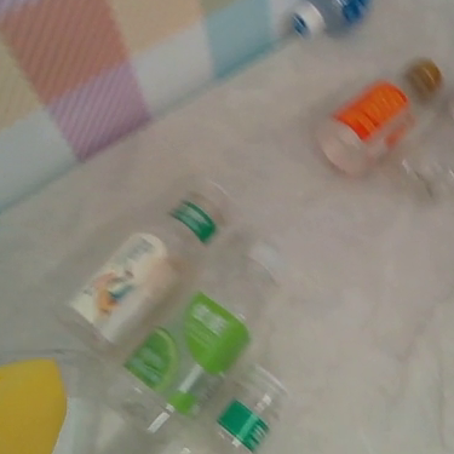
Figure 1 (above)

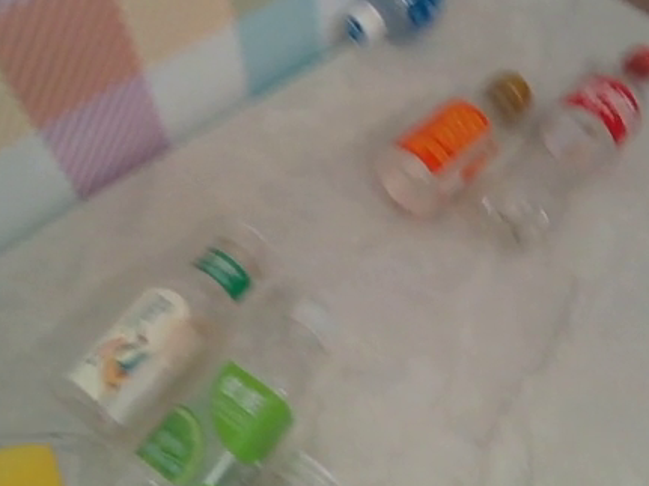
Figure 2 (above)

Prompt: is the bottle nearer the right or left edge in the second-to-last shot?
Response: right

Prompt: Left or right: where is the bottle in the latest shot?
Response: right

